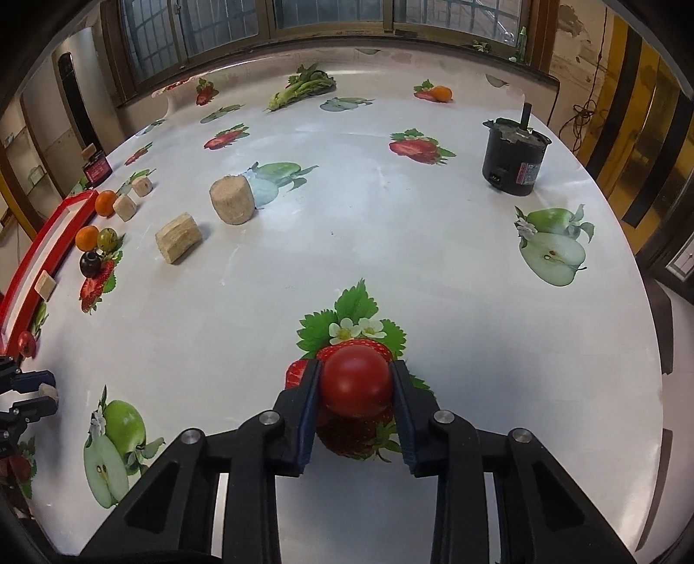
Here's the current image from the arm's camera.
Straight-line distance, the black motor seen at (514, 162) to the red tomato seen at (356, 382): 22.8 cm.
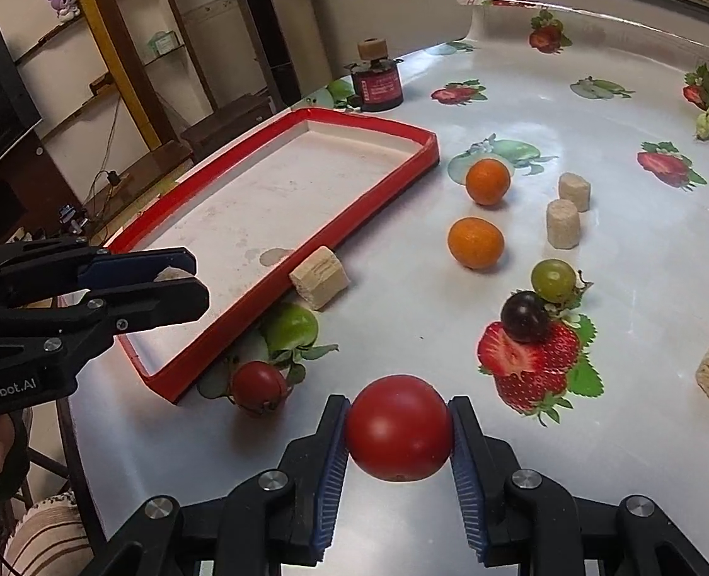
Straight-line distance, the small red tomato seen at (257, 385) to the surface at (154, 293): 8.1 cm.
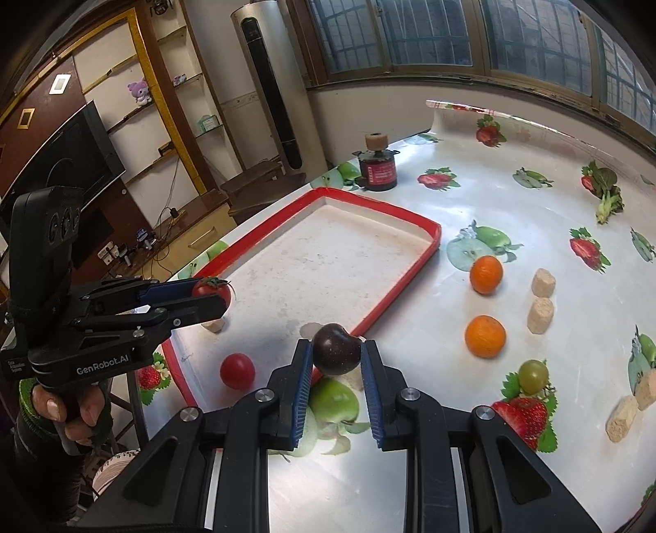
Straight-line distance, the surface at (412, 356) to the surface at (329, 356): 10.4 cm.
